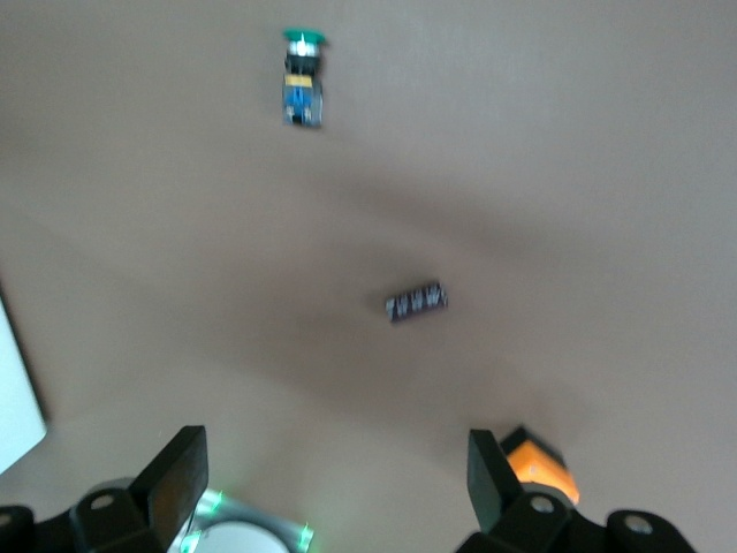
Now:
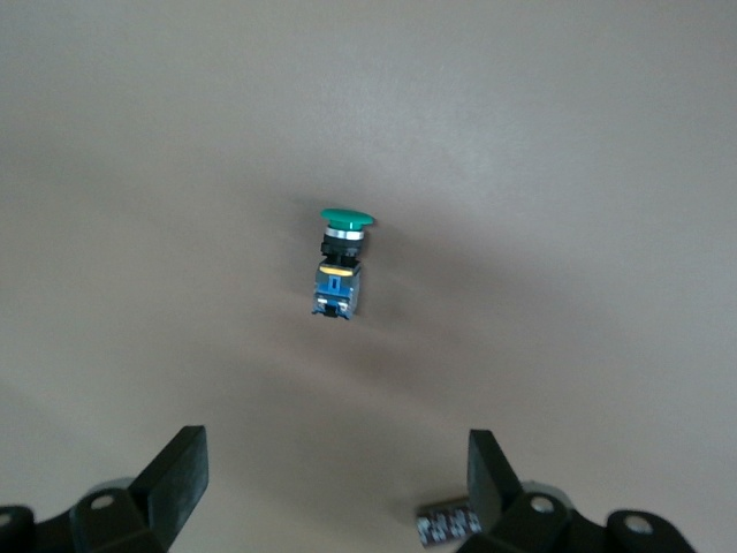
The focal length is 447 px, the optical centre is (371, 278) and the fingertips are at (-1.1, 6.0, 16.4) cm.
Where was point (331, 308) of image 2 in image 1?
[297, 118]
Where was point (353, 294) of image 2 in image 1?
[314, 105]
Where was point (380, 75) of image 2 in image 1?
out of view
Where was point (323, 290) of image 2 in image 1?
[289, 102]
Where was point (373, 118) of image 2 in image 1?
out of view
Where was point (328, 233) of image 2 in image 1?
[290, 51]
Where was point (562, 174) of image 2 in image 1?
out of view
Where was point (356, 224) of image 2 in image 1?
[311, 40]
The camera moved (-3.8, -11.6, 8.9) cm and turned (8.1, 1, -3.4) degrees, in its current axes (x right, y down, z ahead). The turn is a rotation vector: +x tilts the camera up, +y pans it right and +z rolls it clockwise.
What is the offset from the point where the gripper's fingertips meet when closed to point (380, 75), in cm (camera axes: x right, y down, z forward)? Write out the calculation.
In image 1: out of view, so can't triangulate
Estimated depth ≈ 32.2 cm
Right of the camera = (x − centre x) × depth / focal length = (380 − 371) × 32.2 / 447 = 0.6 cm
Down from the camera = (y − centre y) × depth / focal length = (75 − 278) × 32.2 / 447 = -14.6 cm
From the fingertips = (right, down, depth) − fingertips = (0.6, -14.6, 32.2) − (-1.1, 6.0, 16.4) = (1.7, -20.6, 15.8) cm
Between the fingers? no
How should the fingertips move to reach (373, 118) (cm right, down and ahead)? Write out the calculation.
In image 1: out of view, so can't triangulate
Estimated depth ≈ 32.9 cm
Right of the camera = (x − centre x) × depth / focal length = (373 − 371) × 32.9 / 447 = 0.1 cm
Down from the camera = (y − centre y) × depth / focal length = (118 − 278) × 32.9 / 447 = -11.8 cm
From the fingertips = (right, down, depth) − fingertips = (0.1, -11.8, 32.9) − (-1.1, 6.0, 16.4) = (1.2, -17.8, 16.5) cm
Between the fingers? no
